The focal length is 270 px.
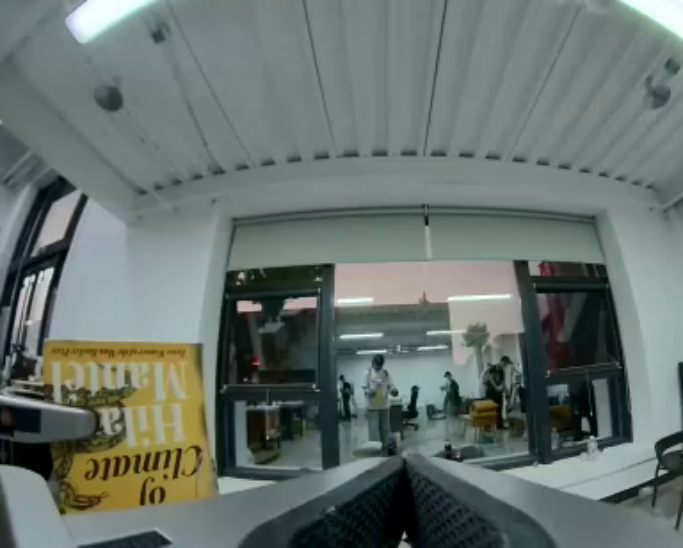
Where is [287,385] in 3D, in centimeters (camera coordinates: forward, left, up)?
(203.8, 45.5, -85.9)

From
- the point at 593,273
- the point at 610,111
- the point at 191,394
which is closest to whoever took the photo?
the point at 191,394

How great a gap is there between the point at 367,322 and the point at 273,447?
4.323 feet

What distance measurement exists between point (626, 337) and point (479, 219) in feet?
5.863

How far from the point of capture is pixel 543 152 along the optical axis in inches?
74.39

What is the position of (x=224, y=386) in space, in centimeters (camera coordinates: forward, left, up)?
(212.6, 101.2, -90.3)

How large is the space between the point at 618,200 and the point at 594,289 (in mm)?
1000

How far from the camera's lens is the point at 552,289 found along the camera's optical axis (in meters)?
1.919

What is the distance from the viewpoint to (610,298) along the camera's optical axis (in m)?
1.741

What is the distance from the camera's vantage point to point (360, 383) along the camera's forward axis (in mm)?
2031

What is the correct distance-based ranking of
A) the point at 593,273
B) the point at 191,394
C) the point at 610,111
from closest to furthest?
the point at 191,394 < the point at 610,111 < the point at 593,273

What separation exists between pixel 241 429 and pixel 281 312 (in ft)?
3.520

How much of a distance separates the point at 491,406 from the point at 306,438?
1538 mm

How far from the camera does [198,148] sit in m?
2.256

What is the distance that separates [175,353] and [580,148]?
116.01 inches

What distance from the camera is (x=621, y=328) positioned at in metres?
1.572

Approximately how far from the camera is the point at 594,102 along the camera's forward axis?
1318 millimetres

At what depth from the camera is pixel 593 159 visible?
1.775 metres

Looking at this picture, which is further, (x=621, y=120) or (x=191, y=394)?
(x=621, y=120)

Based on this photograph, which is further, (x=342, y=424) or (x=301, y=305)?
(x=301, y=305)

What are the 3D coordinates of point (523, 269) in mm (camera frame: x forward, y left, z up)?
(2037, -1596, 88)

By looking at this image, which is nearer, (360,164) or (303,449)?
(303,449)

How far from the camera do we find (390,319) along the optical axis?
2183 millimetres
